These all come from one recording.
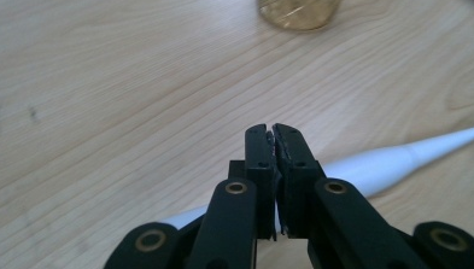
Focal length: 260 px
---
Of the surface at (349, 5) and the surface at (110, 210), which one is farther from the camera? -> surface at (349, 5)
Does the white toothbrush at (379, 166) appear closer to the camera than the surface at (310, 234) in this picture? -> no
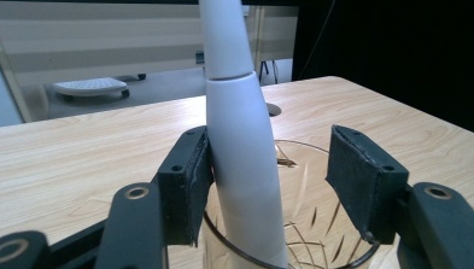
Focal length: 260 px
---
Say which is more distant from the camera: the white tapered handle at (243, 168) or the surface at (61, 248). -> white tapered handle at (243, 168)
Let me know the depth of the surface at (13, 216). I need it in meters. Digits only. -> 0.214
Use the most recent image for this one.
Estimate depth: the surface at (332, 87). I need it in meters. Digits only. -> 0.512
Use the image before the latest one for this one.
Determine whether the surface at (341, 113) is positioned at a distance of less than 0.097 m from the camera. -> no
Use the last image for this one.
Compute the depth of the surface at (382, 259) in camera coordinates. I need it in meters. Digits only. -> 0.196
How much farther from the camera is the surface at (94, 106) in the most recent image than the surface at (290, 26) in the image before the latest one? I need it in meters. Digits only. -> 1.379
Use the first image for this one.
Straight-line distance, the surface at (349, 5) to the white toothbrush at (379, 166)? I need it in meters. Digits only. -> 0.158
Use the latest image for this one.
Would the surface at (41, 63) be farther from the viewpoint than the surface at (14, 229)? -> yes
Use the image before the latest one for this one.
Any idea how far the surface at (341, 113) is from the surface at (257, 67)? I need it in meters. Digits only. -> 0.071
